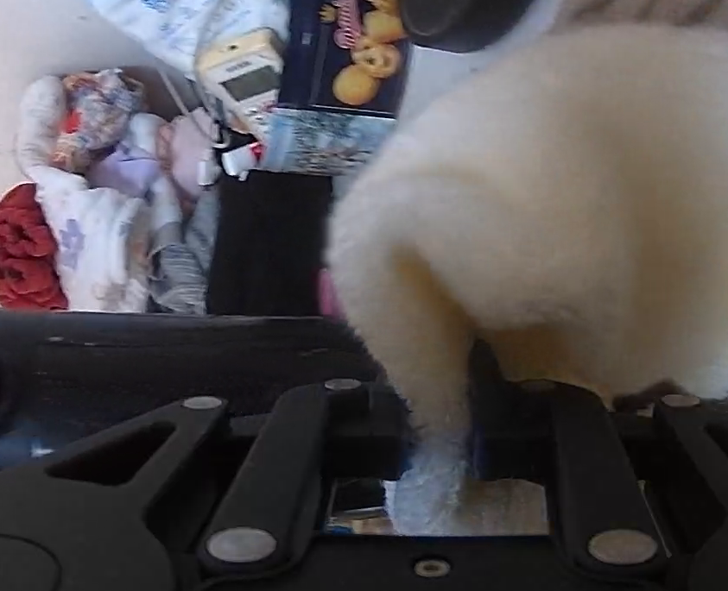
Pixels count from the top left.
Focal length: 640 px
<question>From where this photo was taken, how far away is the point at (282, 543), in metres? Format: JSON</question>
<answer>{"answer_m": 0.061}</answer>
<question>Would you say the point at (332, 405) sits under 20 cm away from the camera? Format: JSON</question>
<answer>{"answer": true}</answer>
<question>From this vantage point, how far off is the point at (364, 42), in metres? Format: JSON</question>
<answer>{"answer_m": 0.370}</answer>
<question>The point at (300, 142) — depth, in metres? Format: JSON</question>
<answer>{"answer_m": 0.413}</answer>
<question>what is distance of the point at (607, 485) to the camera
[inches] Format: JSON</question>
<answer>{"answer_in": 2.7}</answer>
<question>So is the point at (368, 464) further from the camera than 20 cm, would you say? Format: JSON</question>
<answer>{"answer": false}</answer>
